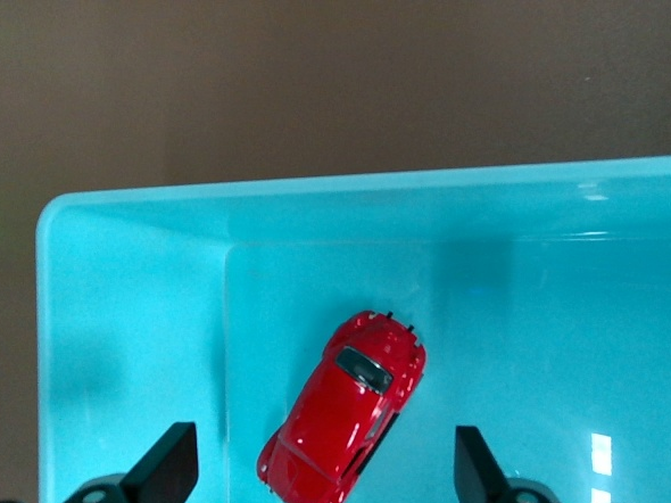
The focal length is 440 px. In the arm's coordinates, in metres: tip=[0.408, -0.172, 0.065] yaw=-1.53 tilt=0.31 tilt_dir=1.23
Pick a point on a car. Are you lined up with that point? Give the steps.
Car: at (354, 395)
Going straight down, the gripper lands at: (348, 415)
Gap right in the image ~ 0.002 m
Gap up in the image ~ 0.008 m
Image right, in the arm's axes = (cos(yaw), sin(yaw)) = (cos(-1.53), sin(-1.53)) = (0.041, -0.999)
Image up, in the arm's axes = (-sin(yaw), cos(yaw)) = (0.999, 0.041)
Move = gap right * image right + gap up * image up = 0.002 * (0.041, -0.999) + 0.008 * (0.999, 0.041) = (0.008, -0.002) m
Goal = tip + move = (0.408, -0.172) + (0.008, -0.002) = (0.416, -0.174) m
Distance to move = sqrt(0.008**2 + (-0.002)**2) = 0.008 m
Lined up (within 0.02 m)? 0.008 < 0.02, so yes
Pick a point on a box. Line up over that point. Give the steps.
Box: at (556, 287)
Going straight down, the gripper lands at: (348, 415)
Gap right in the image ~ 0.088 m
Gap up in the image ~ 0.052 m
Image right, in the arm's axes = (cos(yaw), sin(yaw)) = (cos(-1.53), sin(-1.53)) = (0.041, -0.999)
Image up, in the arm's axes = (-sin(yaw), cos(yaw)) = (0.999, 0.041)
Move = gap right * image right + gap up * image up = 0.088 * (0.041, -0.999) + 0.052 * (0.999, 0.041) = (0.056, -0.086) m
Goal = tip + move = (0.408, -0.172) + (0.056, -0.086) = (0.464, -0.258) m
Distance to move = sqrt(0.056**2 + (-0.086)**2) = 0.103 m
Already lined up (within 0.02 m)? 0.103 >= 0.02, so no
